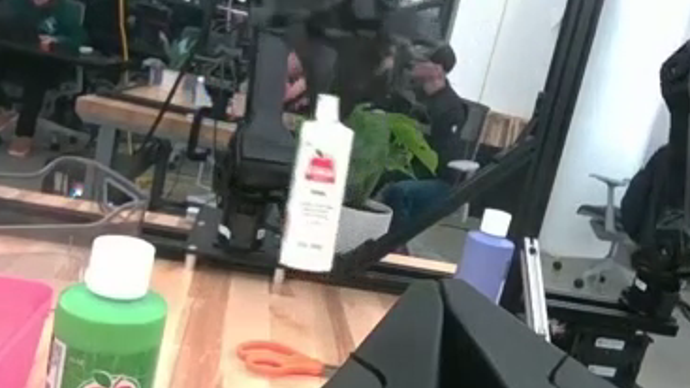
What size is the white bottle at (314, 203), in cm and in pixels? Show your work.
Physical size ≈ 16.5 cm
Edge pixels: (303, 270), (333, 96)
Apparent size = √((333 - 303)² + (270 - 96)²) = 177 px
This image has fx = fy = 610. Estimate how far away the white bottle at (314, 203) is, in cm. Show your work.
Distance = focal length × physical size / apparent size = 610 × 16.5 / 177 = 56.9 cm
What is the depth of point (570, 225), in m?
3.829
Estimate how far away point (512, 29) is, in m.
4.123
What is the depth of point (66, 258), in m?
0.642
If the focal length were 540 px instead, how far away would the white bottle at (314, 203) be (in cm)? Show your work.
Distance = focal length × physical size / apparent size = 540 × 16.5 / 177 = 50.3 cm
